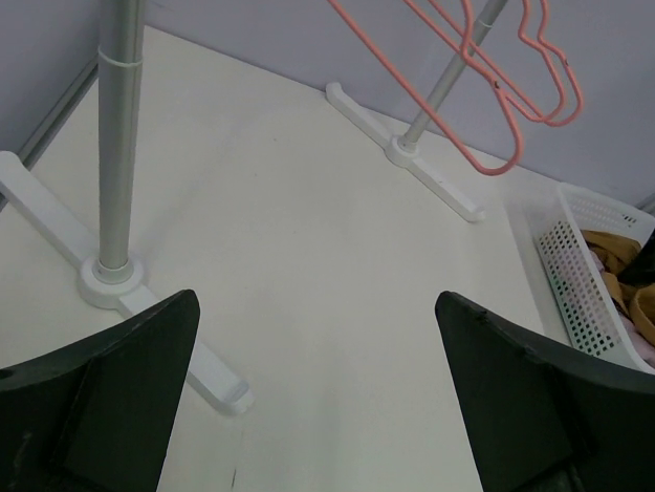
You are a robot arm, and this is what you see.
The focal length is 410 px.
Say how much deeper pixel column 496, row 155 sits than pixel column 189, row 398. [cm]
Just about 51.8 cm.
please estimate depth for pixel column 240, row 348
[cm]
Around 42.9 cm.
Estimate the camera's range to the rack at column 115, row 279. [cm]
Around 38.9 cm.
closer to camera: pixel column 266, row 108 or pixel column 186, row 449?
Pixel column 186, row 449, by the look of it.
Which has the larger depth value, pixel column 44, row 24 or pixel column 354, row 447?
Pixel column 44, row 24, by depth.
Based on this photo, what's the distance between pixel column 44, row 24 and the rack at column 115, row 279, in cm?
34.7 cm or so.
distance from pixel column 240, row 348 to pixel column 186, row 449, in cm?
Somewhere around 10.7 cm.
